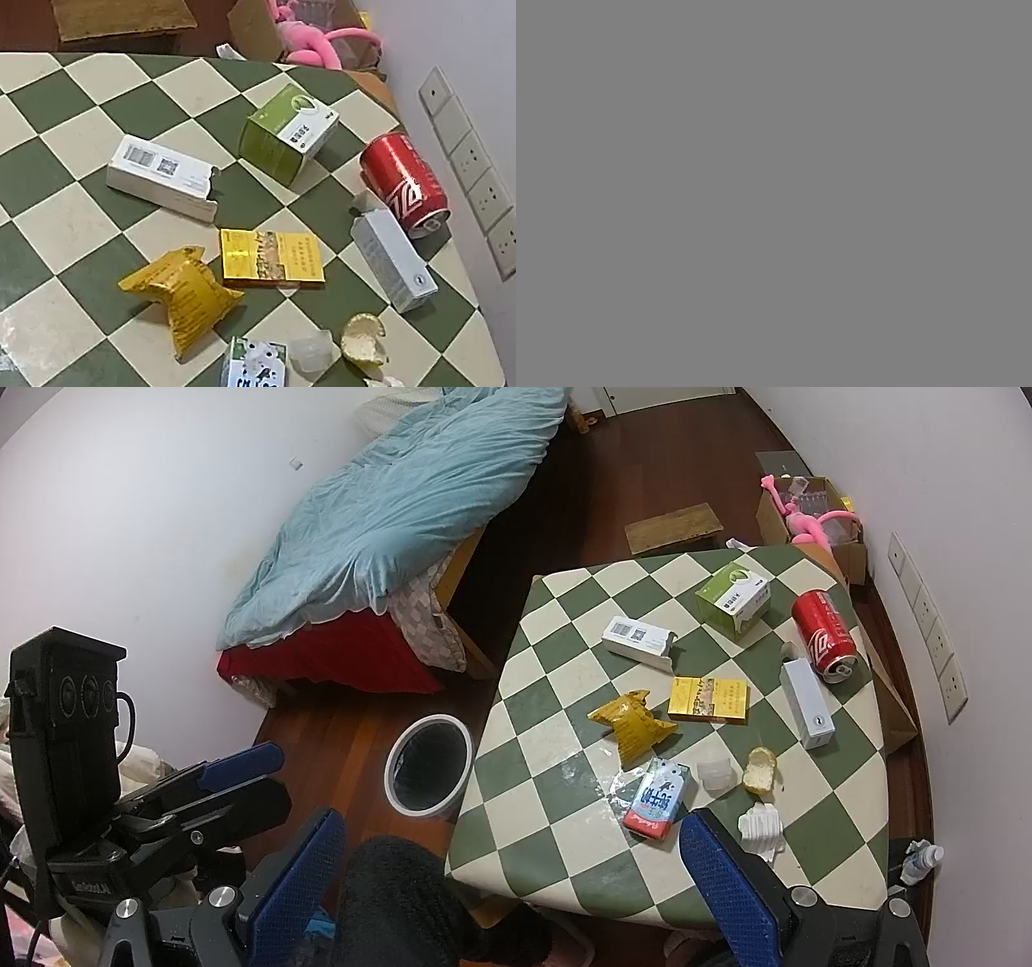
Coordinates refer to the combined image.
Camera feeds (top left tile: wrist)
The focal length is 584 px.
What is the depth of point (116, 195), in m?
0.57
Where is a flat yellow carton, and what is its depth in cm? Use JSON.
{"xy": [273, 259], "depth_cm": 57.5}
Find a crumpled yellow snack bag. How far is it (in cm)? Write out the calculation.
Position in the image: (189, 296)
Edges: (156, 259), (213, 330)
Apparent span = √((213 − 156)² + (330 − 259)²) = 91 px
Physical span ≈ 7.9 cm
Depth = focal length × physical span ÷ apparent span = 584 × 7.9 ÷ 91 = 50.7 cm
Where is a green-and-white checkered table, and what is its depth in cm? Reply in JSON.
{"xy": [1, 191], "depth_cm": 52.5}
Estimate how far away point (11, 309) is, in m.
0.47
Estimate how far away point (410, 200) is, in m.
0.63
